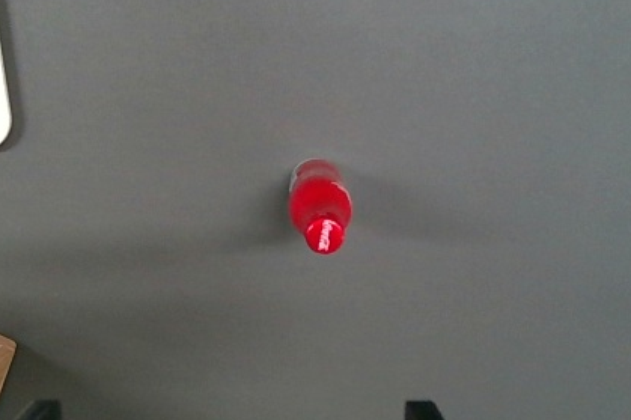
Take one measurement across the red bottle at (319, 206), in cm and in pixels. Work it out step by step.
True size ~ 5.2 cm
Edge pixels: (288, 206), (351, 206)
Apparent size = 351 - 288 = 63 px
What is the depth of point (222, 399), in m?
0.656
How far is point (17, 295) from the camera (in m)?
0.636
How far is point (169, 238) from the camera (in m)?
0.613
